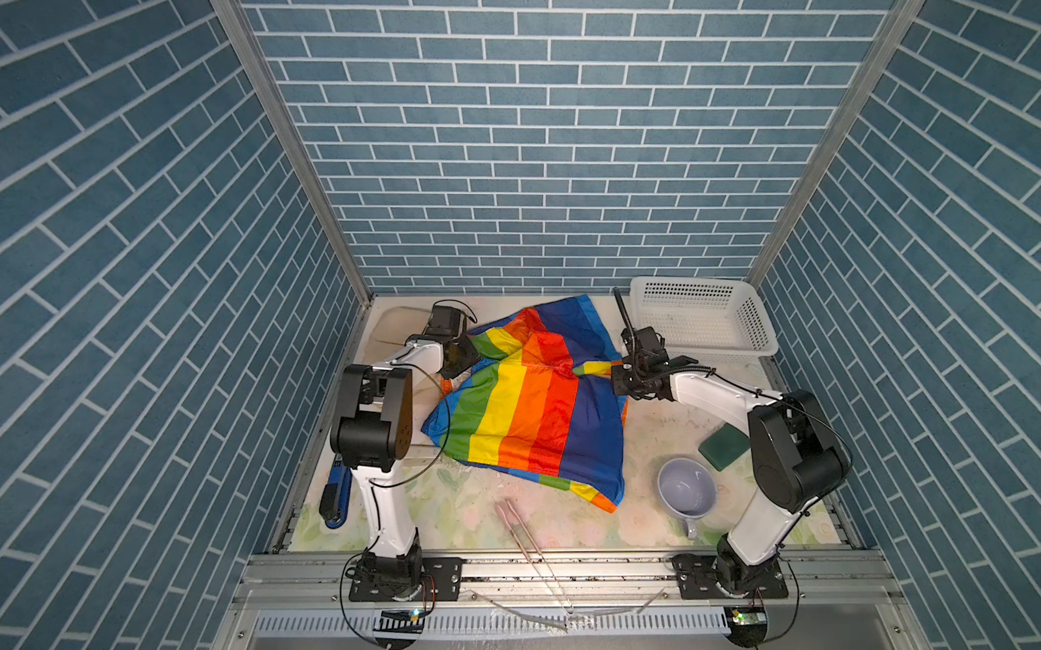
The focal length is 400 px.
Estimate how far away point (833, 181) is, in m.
0.92
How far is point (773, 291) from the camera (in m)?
1.15
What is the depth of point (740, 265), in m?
1.20
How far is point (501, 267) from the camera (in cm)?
120.5
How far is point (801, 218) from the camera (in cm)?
103.2
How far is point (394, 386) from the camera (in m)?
0.55
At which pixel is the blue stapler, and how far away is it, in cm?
(334, 498), 80.0 cm
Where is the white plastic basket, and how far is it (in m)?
(712, 319), 1.194 m
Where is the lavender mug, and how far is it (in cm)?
(687, 487), 86.1 cm
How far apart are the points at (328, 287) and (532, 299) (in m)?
0.57
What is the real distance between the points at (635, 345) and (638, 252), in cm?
47.0
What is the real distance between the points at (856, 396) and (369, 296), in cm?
131.2
